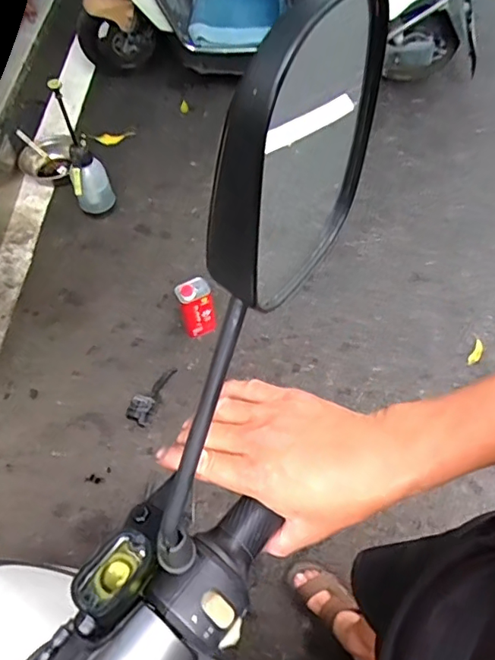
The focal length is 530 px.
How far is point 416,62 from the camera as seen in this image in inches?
82.13

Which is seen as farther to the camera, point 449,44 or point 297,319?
point 449,44

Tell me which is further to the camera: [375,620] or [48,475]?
[48,475]

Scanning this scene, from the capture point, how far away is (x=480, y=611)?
0.307 m

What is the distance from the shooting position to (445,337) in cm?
159.5

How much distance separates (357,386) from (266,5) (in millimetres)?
1480

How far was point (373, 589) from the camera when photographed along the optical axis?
2.573ft

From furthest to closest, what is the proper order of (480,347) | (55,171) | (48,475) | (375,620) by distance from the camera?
(55,171) > (480,347) > (48,475) > (375,620)

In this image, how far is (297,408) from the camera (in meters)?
0.361

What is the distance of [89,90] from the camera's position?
2264mm

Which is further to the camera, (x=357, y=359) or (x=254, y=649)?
(x=357, y=359)

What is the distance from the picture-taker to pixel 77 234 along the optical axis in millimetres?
1839

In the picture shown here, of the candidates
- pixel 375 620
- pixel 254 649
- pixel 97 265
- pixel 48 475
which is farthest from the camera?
pixel 97 265

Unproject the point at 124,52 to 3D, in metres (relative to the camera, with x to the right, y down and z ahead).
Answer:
(-0.506, -1.144, 2.175)

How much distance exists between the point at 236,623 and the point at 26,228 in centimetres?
180.3

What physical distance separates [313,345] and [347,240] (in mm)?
423

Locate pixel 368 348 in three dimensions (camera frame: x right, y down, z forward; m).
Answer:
(0.363, 0.056, 1.580)

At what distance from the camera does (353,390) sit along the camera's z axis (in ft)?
5.005

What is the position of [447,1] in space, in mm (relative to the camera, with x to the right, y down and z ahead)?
(700, -1152, 1847)

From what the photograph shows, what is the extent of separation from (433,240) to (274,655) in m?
1.314

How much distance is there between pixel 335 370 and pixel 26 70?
77.04 inches

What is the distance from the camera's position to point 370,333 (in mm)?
1595

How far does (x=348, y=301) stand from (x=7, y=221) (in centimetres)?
122.2
